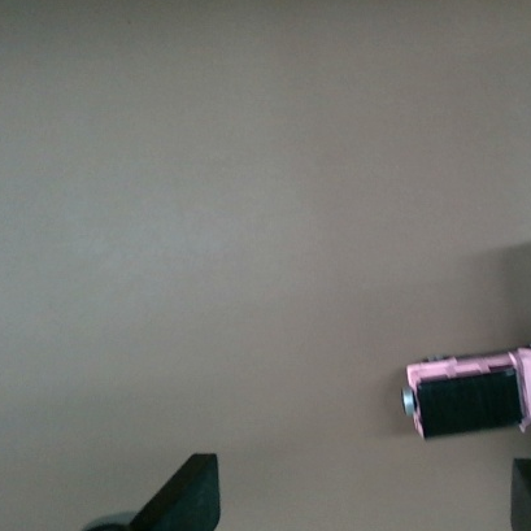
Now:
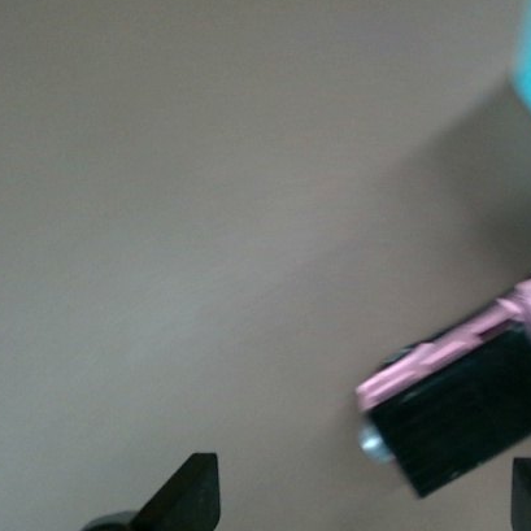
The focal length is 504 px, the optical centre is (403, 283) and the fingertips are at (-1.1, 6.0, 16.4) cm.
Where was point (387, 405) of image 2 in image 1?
[426, 384]
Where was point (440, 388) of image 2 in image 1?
[460, 386]
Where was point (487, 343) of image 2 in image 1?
[493, 373]
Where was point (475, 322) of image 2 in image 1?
[489, 359]
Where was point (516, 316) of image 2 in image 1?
[513, 365]
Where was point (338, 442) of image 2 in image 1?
[381, 393]
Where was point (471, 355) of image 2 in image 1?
[483, 376]
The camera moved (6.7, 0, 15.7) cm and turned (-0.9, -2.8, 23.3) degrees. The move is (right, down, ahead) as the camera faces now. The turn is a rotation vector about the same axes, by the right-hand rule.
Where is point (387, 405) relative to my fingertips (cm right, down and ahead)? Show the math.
In image 1: (426, 384)
Lens distortion: small
Corrected for the turn = (426, 384) rotated by (0.9, 2.8, -23.3) degrees = (487, 354)
Shift in x = 487 - 387 = 100 px
Pixels from centre = 487 - 403 = 84 px
Depth = (focal length × move right - pixels from centre × move ahead) / shift = (504 × 6.7 - 84 × 15.7) / 100 = (3376.8 - 1318.8) / 100 = 2058 / 100 = 20.6 cm
Right of the camera = (x - centre x) × depth / focal length = (387 - 403) × 20.6 / 504 = -0.7 cm
Down from the camera = (y - centre y) × depth / focal length = (405 - 283) × 20.6 / 504 = 5.0 cm
Offset = (right, down, depth) - fingertips = (-0.7, 5.0, 20.6) - (-1.1, 6.0, 16.4) = (0.4, -1.0, 4.2) cm
Is that point where the fingertips would close? no
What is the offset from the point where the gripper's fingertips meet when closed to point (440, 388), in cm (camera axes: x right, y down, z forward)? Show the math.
In image 1: (460, 386)
Lens distortion: small
Corrected for the turn = (460, 386) rotated by (0.9, 2.8, -23.3) degrees = (519, 343)
Shift in x = 519 - 440 = 79 px
Pixels from centre = 519 - 403 = 116 px
Depth = (focal length × move right - pixels from centre × move ahead) / shift = (504 × 6.7 - 116 × 15.7) / 79 = (3376.8 - 1821.2) / 79 = 1555.6 / 79 = 19.7 cm
Right of the camera = (x - centre x) × depth / focal length = (440 - 403) × 19.7 / 504 = 1.4 cm
Down from the camera = (y - centre y) × depth / focal length = (388 - 283) × 19.7 / 504 = 4.1 cm
Offset = (right, down, depth) - fingertips = (1.4, 4.1, 19.7) - (-1.1, 6.0, 16.4) = (2.5, -1.9, 3.3) cm
Is that point where the fingertips would close? no
